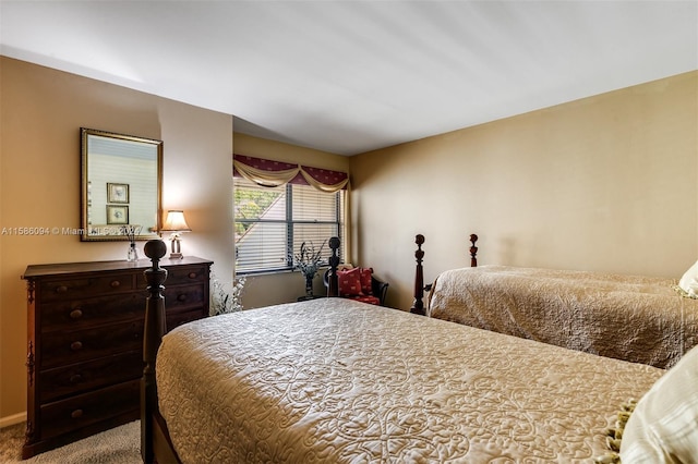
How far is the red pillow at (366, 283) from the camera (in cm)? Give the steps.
Opposite edges: (366, 268), (366, 295)
Actual span ≈ 36.9 cm
Span in pixels = 295 − 268 = 27 px
Focal length ≈ 330 px
Depth = focal length × actual span ÷ span in pixels = 330 × 36.9 ÷ 27 = 451.0 cm
